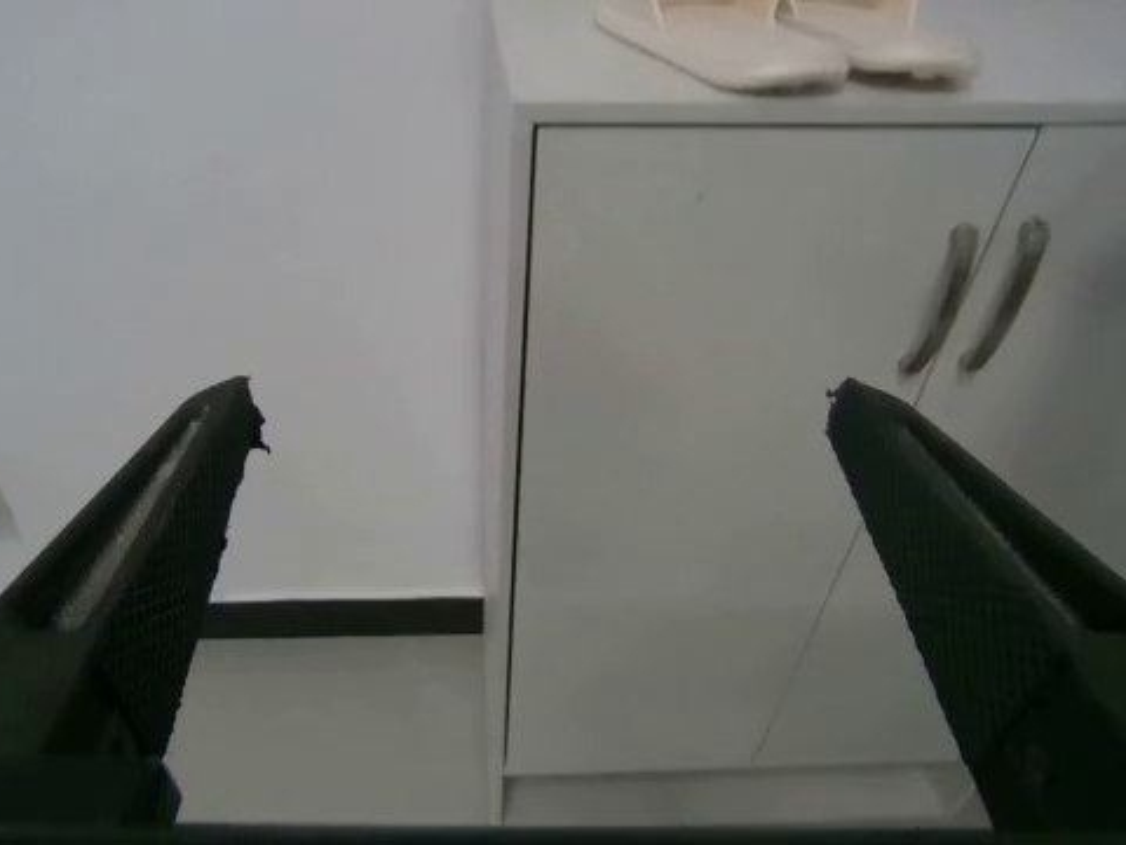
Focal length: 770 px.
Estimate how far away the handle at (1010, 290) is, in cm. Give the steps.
True span: about 7.8 cm
Opposite edges: (973, 372), (1043, 220)
Apparent span = sqrt((1043 - 973)^2 + (372 - 220)^2) = 167 px
Depth = focal length * true span / apparent span = 770 * 7.8 / 167 = 36.0 cm
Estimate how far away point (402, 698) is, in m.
0.799
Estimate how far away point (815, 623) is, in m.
0.529
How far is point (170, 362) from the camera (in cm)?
63.0
